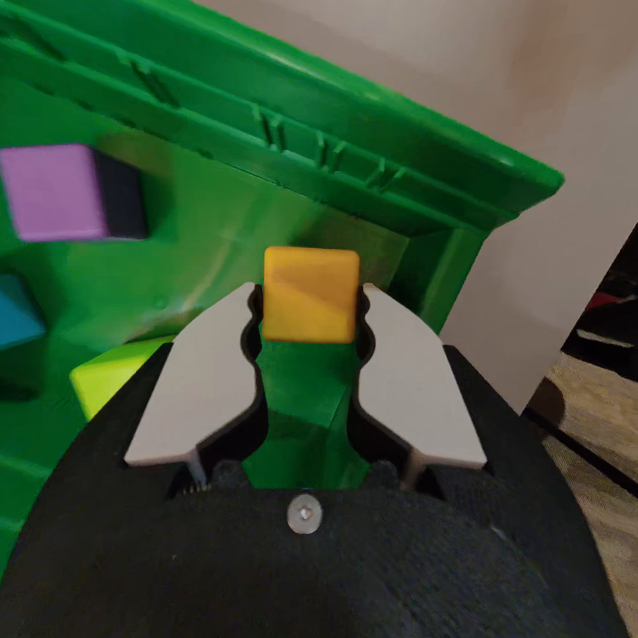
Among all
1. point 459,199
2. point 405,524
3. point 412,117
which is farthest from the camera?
point 459,199

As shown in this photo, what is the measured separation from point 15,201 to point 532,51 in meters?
0.28

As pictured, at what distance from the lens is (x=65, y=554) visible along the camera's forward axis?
0.159 ft

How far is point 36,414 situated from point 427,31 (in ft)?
1.06

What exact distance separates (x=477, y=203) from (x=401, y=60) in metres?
0.12

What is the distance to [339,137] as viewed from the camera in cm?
9.7

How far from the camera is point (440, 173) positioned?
9.8cm

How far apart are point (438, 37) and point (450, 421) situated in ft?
0.67

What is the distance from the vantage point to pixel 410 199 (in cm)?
12.6

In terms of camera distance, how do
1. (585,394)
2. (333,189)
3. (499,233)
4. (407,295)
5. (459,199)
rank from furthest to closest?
1. (585,394)
2. (499,233)
3. (407,295)
4. (333,189)
5. (459,199)

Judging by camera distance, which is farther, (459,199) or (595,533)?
(595,533)

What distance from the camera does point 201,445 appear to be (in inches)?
2.53

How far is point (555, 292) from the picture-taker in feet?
0.64

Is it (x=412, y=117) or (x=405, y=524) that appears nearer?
(x=405, y=524)

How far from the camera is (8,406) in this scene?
18.2 cm

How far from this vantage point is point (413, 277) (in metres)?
0.16

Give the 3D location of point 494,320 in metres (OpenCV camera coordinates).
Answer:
(0.115, 0.000, 0.200)

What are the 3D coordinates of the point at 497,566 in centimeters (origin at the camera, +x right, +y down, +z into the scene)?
(2.6, 3.6, 4.6)

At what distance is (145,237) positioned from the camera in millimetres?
173

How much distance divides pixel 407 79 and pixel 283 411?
0.22 metres

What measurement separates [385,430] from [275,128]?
10.3 cm

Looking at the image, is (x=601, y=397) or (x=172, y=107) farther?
(x=601, y=397)

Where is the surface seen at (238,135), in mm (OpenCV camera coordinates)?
(-34, -77, 122)
